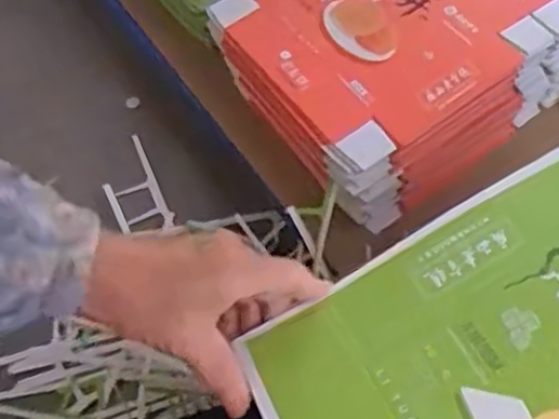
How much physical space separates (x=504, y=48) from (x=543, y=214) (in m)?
0.355

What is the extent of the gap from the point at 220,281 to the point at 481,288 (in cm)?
15.0

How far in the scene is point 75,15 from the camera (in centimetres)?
163.0

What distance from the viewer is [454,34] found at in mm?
739

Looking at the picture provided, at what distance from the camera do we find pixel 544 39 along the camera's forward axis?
0.730 m

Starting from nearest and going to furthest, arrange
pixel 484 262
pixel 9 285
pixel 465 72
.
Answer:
pixel 9 285 < pixel 484 262 < pixel 465 72

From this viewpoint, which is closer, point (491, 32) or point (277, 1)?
point (491, 32)

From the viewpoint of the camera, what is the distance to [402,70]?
0.728m

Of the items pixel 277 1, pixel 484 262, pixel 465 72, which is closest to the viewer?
pixel 484 262

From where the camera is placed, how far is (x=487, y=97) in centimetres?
72.9

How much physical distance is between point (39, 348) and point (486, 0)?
26.69 inches

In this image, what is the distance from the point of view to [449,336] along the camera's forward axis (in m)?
0.403

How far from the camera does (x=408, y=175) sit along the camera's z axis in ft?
2.458

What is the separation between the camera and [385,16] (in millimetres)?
760

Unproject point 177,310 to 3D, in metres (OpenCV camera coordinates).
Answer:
(-0.050, 0.050, 0.388)

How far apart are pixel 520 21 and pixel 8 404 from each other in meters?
0.745

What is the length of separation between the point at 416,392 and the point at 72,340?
646 millimetres

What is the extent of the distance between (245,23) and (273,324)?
1.534ft

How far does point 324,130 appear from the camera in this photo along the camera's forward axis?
736 millimetres

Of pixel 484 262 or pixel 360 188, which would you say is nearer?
pixel 484 262

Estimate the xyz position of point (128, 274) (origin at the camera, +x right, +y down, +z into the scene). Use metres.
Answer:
(-0.074, 0.031, 0.386)

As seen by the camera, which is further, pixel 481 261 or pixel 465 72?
pixel 465 72

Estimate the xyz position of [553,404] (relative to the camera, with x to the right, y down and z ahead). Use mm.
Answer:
(140, 99, 365)
